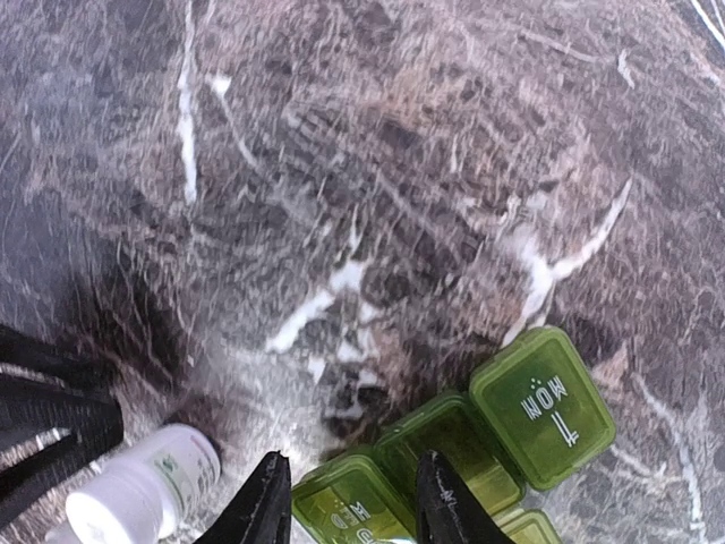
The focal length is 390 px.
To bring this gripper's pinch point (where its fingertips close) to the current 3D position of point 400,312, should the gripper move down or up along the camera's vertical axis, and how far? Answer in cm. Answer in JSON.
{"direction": "up", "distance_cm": 4.1}

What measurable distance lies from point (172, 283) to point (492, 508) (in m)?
0.120

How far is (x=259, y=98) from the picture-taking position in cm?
11.5

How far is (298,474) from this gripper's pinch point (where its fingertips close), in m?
0.033

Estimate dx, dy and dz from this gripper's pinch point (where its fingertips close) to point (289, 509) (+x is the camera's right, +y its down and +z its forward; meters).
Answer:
(-0.018, 0.014, 0.001)

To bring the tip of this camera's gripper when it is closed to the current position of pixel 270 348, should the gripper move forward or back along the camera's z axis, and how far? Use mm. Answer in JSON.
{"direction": "forward", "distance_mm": 23}

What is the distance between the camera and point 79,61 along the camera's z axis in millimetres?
125

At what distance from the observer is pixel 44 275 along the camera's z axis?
0.420ft

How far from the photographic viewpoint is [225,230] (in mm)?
118

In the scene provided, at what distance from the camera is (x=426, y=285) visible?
111mm

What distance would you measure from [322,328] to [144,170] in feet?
0.274

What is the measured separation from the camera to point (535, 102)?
0.345 feet

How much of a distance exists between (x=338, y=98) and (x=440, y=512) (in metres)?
0.115

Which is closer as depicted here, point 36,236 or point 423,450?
point 423,450

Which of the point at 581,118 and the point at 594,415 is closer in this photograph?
the point at 594,415

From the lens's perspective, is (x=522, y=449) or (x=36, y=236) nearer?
(x=522, y=449)

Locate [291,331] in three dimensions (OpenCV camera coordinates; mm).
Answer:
(-18, 18, 116)

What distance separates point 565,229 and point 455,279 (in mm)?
38

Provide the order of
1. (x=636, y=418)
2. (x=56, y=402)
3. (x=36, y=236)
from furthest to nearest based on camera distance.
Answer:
(x=36, y=236) > (x=636, y=418) > (x=56, y=402)

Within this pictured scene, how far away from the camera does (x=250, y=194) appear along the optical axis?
116mm

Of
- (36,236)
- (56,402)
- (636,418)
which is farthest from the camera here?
(36,236)

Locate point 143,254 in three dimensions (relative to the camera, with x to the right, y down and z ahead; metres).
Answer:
(-0.072, -0.006, 0.121)

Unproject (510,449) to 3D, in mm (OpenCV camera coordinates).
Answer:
(40, 45, 86)

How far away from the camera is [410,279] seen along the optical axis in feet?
0.365

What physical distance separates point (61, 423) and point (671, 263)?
19.4cm

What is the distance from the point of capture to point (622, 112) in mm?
101

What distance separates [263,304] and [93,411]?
2.44 inches
